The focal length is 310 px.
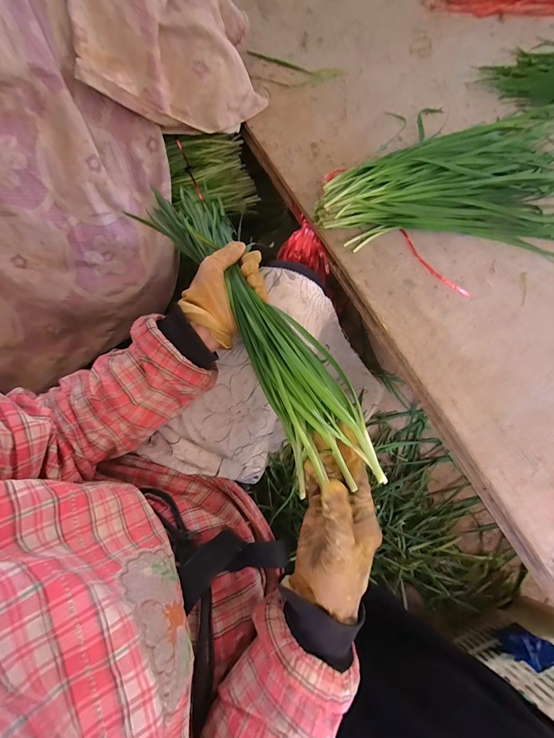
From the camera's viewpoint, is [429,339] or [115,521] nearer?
[115,521]

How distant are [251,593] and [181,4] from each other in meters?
0.788

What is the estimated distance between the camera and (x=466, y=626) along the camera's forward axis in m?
0.586

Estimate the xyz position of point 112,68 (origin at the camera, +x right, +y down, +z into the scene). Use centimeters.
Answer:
(-24.5, -44.9, 46.6)

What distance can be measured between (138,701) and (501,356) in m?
0.478

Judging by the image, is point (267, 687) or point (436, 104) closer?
point (267, 687)

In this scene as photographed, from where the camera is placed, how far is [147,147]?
520mm

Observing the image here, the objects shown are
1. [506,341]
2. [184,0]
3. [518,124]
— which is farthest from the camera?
[518,124]

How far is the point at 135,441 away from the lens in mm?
344

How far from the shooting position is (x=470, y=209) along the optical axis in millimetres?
451

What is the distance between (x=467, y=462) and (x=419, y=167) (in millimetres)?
404

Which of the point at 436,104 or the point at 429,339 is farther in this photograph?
the point at 436,104

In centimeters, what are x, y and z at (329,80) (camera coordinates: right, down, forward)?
(10.1, -55.1, 59.5)

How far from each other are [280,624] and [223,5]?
813 mm

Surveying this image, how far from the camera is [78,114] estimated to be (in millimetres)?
446

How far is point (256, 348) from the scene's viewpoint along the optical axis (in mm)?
323

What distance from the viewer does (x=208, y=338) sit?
322mm

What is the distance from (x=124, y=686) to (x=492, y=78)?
951 millimetres

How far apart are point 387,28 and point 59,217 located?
764mm

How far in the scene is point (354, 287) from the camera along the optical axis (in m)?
0.443

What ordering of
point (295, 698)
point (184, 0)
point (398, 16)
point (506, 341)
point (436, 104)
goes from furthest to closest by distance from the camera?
point (398, 16)
point (436, 104)
point (184, 0)
point (506, 341)
point (295, 698)

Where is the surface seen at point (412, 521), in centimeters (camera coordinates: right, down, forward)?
(28.6, 32.4, 66.0)

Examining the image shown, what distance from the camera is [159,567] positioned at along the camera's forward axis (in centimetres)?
25.5
